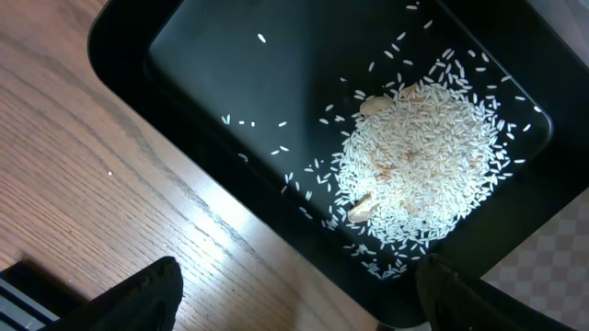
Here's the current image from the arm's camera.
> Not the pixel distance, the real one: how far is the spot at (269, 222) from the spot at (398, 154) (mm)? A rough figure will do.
100 millimetres.
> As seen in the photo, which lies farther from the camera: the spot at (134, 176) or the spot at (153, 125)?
The spot at (134, 176).
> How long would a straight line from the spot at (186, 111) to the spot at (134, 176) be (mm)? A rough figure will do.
67 millimetres.
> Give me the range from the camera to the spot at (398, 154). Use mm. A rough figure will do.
207 millimetres.
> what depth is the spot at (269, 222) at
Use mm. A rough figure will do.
186 millimetres.
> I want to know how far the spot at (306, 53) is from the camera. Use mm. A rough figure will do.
200 millimetres.
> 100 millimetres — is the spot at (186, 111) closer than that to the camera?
No.
